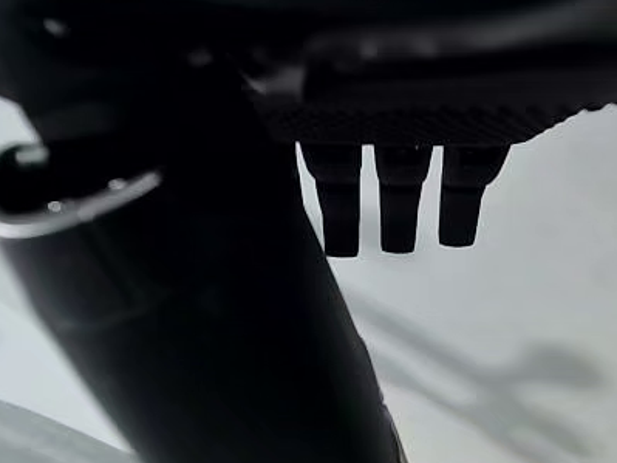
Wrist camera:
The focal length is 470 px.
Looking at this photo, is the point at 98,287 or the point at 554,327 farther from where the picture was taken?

point at 554,327

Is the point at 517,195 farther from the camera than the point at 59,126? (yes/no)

Yes.

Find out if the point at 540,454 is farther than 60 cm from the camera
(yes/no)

No.

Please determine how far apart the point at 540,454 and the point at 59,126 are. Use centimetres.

52.5

